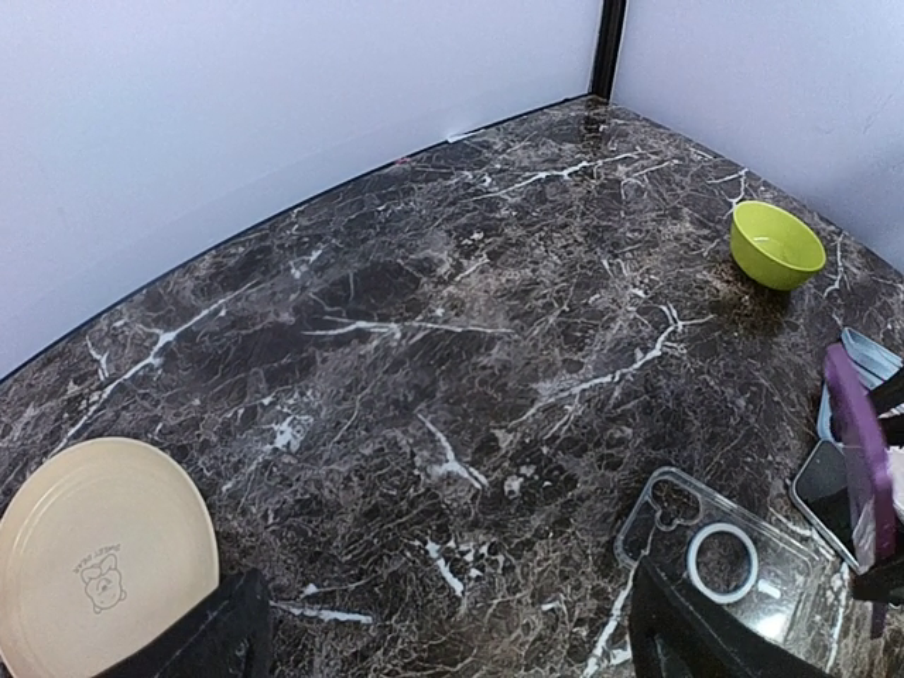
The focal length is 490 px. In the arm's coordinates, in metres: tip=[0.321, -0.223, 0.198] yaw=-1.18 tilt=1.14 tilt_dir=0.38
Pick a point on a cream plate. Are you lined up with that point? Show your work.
Cream plate: pixel (108, 543)
Going straight down, the gripper lands at: (445, 659)
Gap right in the image ~ -0.231 m
Gap up in the image ~ 0.050 m
Image right, in the arm's axes = (cos(yaw), sin(yaw)) = (cos(-1.18), sin(-1.18)) = (0.381, -0.925)
Image up, in the arm's axes = (-sin(yaw), cos(yaw)) = (0.925, 0.381)
Move = gap right * image right + gap up * image up = -0.231 * (0.381, -0.925) + 0.050 * (0.925, 0.381) = (-0.042, 0.233) m
Target = tip + move = (0.321, -0.223) + (-0.042, 0.233) = (0.279, 0.010) m
Length of the move = sqrt((-0.042)**2 + 0.233**2) = 0.237 m
Lined up (within 0.02 m)? 0.237 >= 0.02, so no
